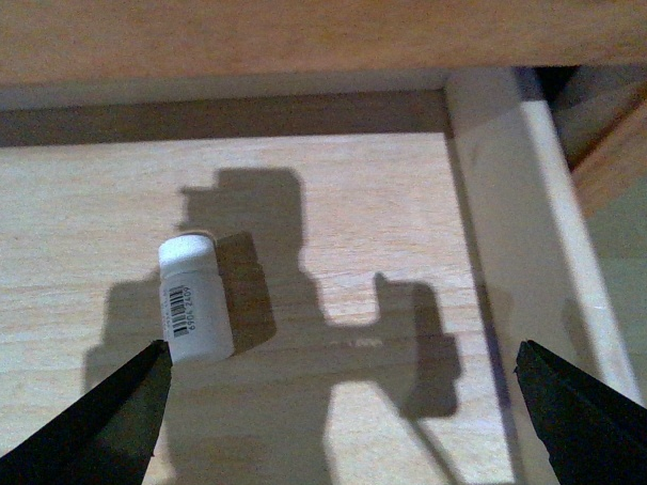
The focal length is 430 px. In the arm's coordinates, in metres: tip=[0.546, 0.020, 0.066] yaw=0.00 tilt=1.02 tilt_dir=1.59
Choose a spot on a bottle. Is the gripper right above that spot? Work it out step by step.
Bottle: at (193, 296)
Going straight down, the gripper lands at: (327, 422)
Gap right in the picture: about -0.060 m
Gap up in the picture: about 0.048 m
Picture right, in the arm's axes = (cos(yaw), sin(yaw)) = (cos(0.00), sin(0.00)) = (1.000, 0.000)
Picture up, in the arm's axes = (-sin(yaw), cos(yaw)) = (0.000, 1.000)
Move = gap right * picture right + gap up * picture up = -0.060 * (1.000, 0.000) + 0.048 * (0.000, 1.000) = (-0.060, 0.048) m
New position = tip + move = (0.546, 0.020) + (-0.060, 0.048) = (0.486, 0.068) m
Length of the move = sqrt((-0.060)^2 + 0.048^2) = 0.077 m
Lined up (within 0.02 m)? 0.077 >= 0.02, so no
